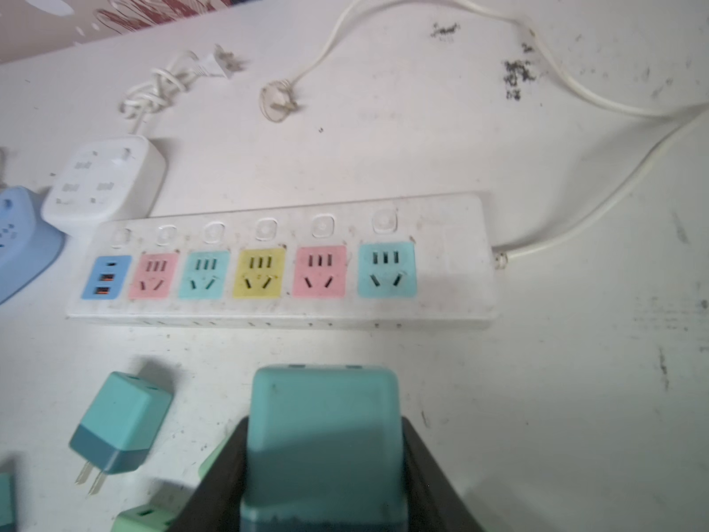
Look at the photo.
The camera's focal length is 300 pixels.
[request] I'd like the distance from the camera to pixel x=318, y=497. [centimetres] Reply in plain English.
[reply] Roughly 7.3 cm from the viewpoint.
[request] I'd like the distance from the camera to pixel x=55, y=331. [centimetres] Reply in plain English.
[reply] Roughly 23.1 cm from the viewpoint.
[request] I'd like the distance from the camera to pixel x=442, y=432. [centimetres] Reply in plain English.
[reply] Roughly 17.6 cm from the viewpoint.
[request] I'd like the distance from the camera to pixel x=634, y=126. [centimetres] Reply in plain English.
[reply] Roughly 23.8 cm from the viewpoint.
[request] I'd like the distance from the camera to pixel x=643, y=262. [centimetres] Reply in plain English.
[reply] Roughly 20.0 cm from the viewpoint.
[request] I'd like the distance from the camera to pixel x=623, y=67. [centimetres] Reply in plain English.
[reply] Roughly 26.1 cm from the viewpoint.
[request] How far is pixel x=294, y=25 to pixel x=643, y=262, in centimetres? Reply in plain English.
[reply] Approximately 40.3 cm.
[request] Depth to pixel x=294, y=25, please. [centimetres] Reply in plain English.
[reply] Close to 35.7 cm.
